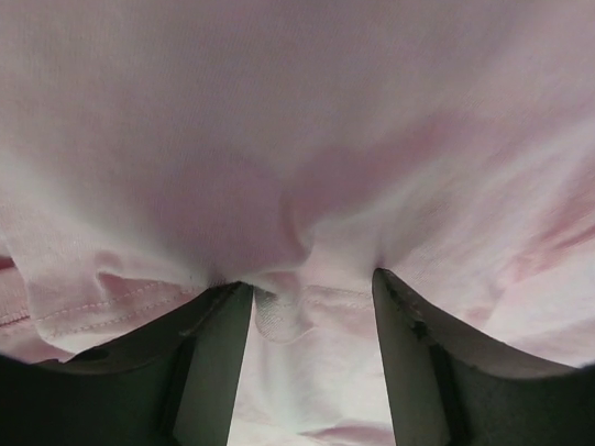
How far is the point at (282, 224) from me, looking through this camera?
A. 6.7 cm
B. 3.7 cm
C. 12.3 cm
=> C.
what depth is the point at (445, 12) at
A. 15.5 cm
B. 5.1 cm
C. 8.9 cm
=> C.
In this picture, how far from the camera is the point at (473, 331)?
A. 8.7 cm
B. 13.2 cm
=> A.
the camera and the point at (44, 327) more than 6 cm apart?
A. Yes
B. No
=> A.
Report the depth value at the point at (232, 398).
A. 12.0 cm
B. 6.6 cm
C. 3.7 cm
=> A.
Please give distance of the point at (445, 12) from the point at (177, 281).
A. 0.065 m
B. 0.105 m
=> B.
